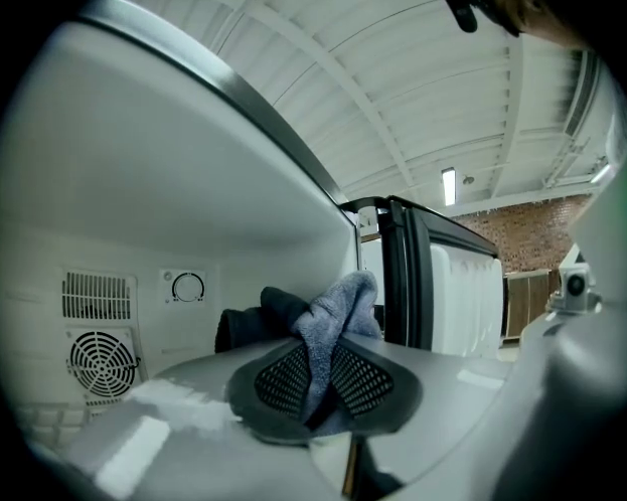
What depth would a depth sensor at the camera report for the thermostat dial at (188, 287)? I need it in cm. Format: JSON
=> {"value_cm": 17.3}
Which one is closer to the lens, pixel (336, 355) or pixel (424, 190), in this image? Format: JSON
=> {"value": "pixel (336, 355)"}
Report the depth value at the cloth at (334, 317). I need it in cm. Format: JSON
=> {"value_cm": 9.6}
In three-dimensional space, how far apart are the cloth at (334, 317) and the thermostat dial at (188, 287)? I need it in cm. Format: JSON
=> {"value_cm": 20.3}
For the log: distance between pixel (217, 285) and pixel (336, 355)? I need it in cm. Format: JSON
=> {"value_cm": 20.4}
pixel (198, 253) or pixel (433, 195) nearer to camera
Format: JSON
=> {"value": "pixel (198, 253)"}
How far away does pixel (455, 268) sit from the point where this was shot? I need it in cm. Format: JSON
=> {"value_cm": 14.7}
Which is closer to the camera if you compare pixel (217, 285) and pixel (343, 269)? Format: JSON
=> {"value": "pixel (343, 269)"}
